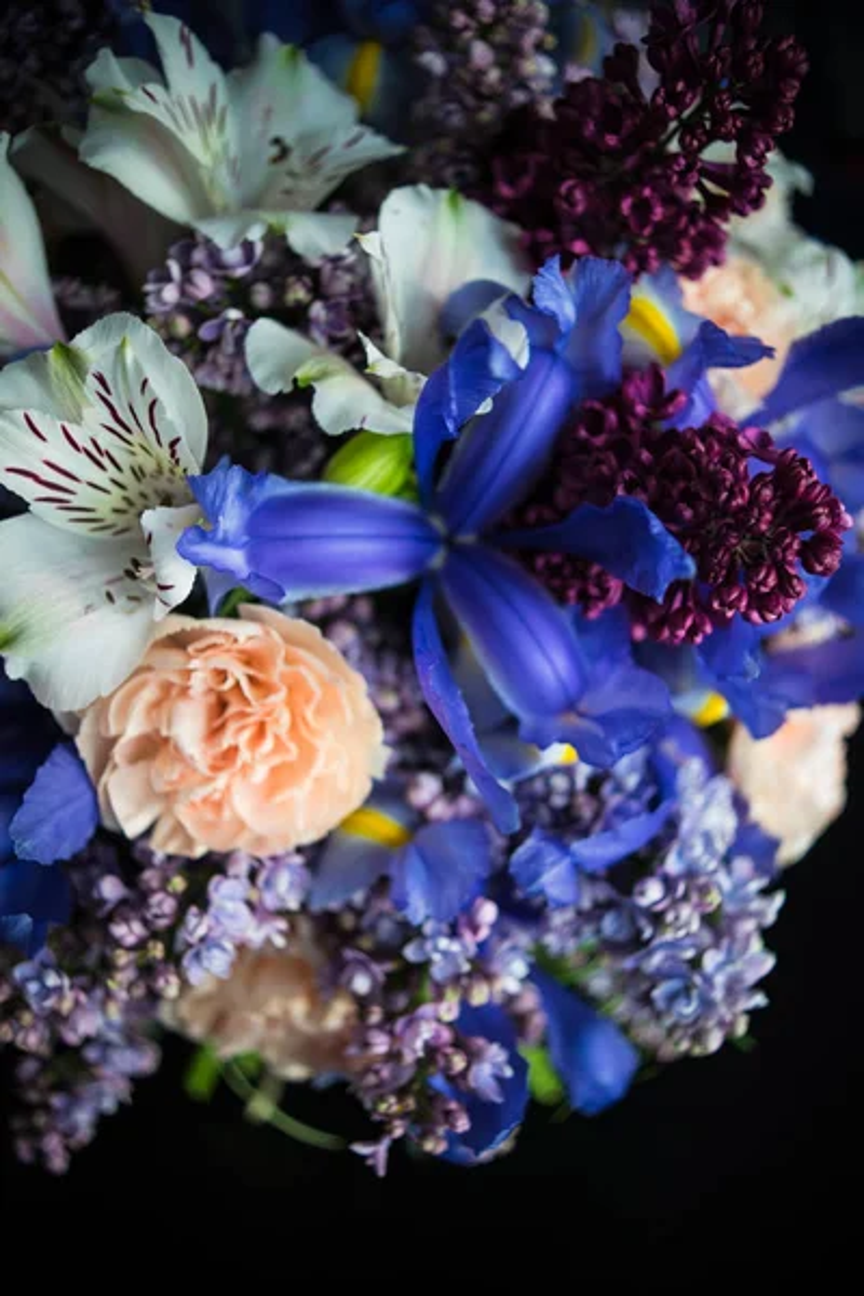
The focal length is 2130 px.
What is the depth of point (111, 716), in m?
0.440
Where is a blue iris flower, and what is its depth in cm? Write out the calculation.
Position in the image: (471, 538)
Edges: (497, 824), (506, 301)
Size in the image = √((506 - 497)² + (824 - 301)²) = 523 px
Real size ≈ 10.9 cm
Depth = focal length × real size / size in the image = 2130 × 10.9 / 523 = 44.4 cm
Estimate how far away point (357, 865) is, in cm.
46.9
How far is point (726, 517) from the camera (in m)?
0.409
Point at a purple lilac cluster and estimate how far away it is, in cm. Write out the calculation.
Position in the image: (692, 506)
Edges: (554, 463), (839, 562)
Size in the image = √((839 - 554)² + (562 - 463)²) = 302 px
Real size ≈ 5.9 cm
Depth = focal length × real size / size in the image = 2130 × 5.9 / 302 = 41.6 cm
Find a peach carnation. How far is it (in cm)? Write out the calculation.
Position in the image: (234, 737)
Edges: (85, 761), (376, 713)
Size in the image = √((376 - 85)² + (761 - 713)²) = 295 px
Real size ≈ 6.1 cm
Depth = focal length × real size / size in the image = 2130 × 6.1 / 295 = 44.0 cm
